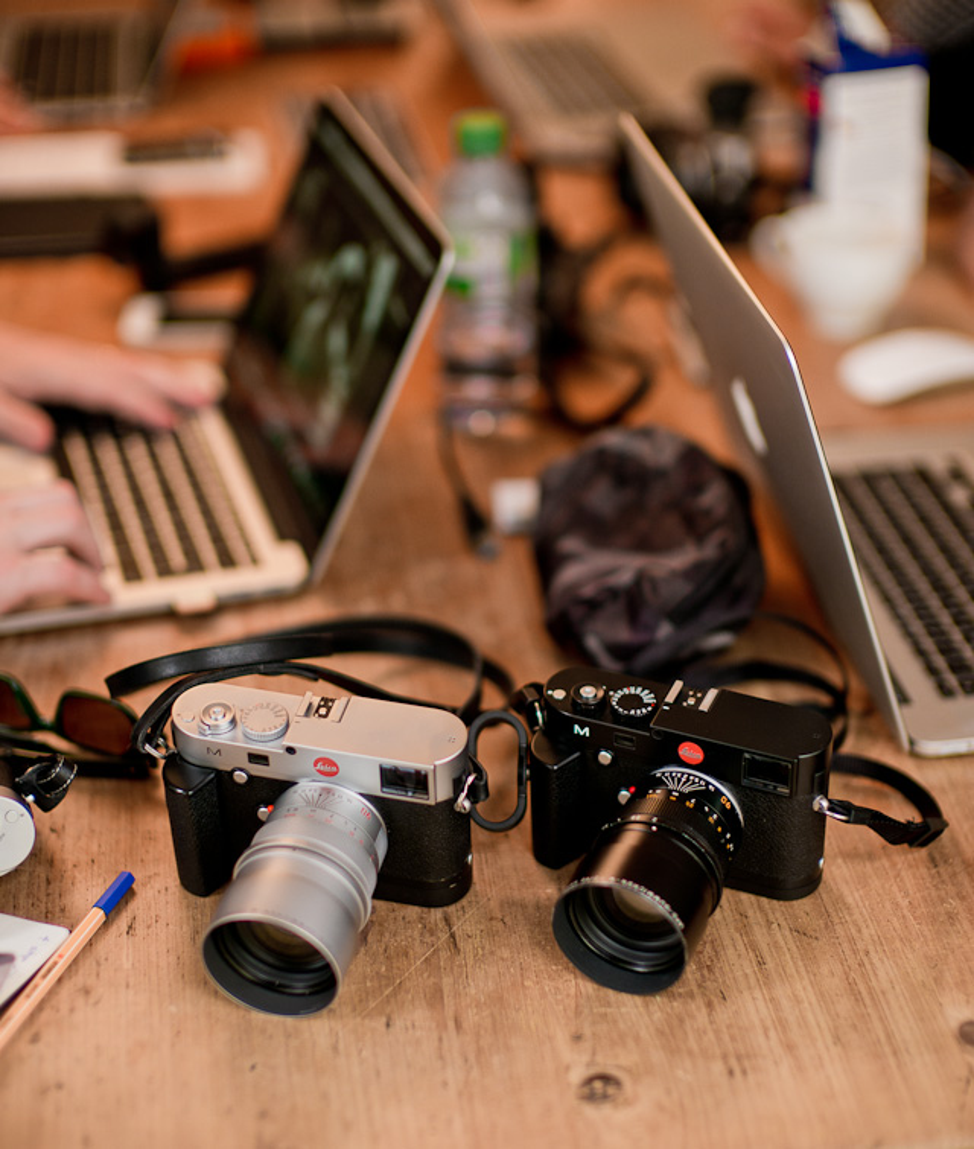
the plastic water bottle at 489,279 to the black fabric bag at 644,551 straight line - 26 centimetres
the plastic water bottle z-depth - 109 centimetres
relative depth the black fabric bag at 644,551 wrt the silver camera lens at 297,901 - 21 centimetres
